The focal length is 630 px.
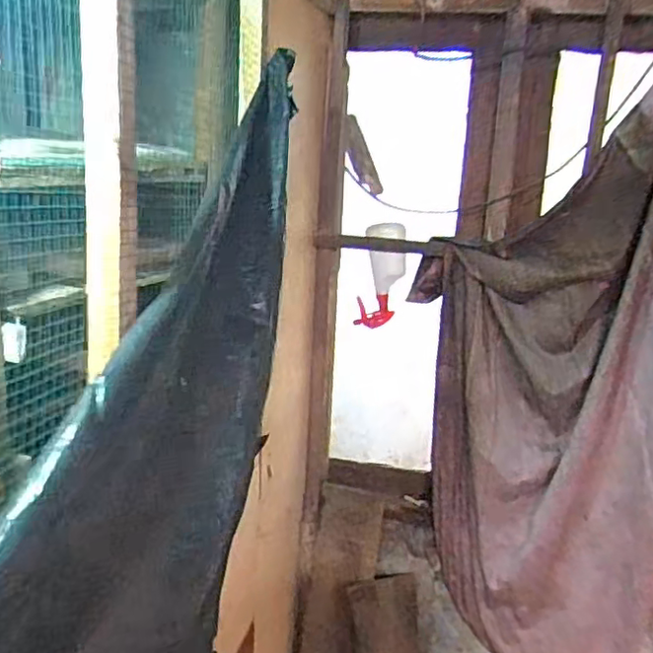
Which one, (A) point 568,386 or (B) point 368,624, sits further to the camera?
(B) point 368,624

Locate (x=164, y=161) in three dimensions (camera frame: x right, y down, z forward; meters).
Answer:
(-0.312, -0.318, 1.217)

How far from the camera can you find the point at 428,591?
1.642 metres

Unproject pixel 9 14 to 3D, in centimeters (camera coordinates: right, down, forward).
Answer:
(-37.5, -36.9, 74.9)

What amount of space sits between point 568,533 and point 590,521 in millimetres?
56

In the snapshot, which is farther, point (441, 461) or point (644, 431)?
point (441, 461)

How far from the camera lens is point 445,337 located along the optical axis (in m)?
1.497

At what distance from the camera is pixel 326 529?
164.9 cm

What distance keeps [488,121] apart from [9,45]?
1020mm

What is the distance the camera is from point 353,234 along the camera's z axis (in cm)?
158.3

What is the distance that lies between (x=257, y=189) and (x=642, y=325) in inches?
33.37

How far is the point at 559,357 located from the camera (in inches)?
56.33

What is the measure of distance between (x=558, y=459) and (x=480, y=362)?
288mm

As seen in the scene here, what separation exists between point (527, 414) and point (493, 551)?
1.122ft

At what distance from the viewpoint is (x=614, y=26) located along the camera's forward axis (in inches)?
49.89

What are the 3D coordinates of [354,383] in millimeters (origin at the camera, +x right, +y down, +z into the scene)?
(75, 152, 1692)

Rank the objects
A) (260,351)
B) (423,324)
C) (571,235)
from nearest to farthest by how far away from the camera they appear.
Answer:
1. (260,351)
2. (571,235)
3. (423,324)

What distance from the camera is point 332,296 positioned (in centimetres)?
162.9

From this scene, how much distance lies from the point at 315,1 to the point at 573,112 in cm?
61.7

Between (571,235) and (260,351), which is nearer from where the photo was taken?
(260,351)

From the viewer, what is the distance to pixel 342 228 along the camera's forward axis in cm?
158.9

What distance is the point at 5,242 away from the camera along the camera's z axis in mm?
842

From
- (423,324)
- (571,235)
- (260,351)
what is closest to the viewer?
(260,351)
